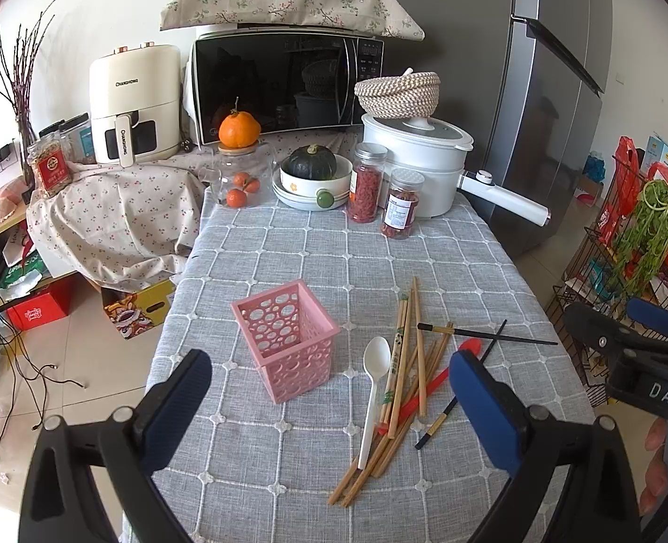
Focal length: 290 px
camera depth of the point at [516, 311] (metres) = 0.40
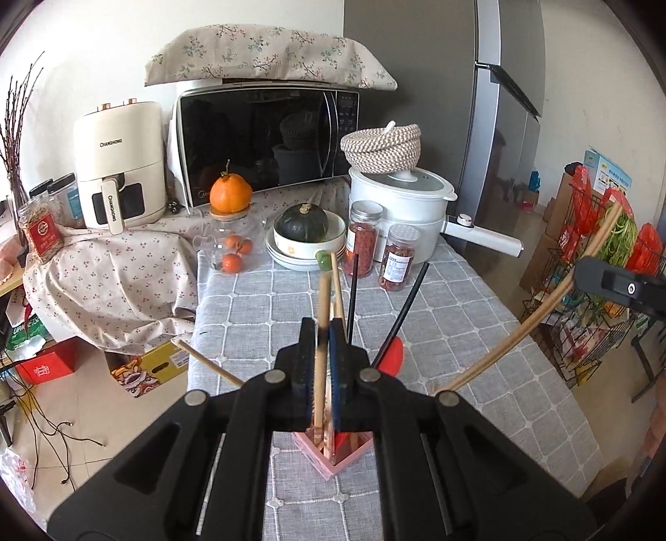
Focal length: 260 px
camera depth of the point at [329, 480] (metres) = 0.21
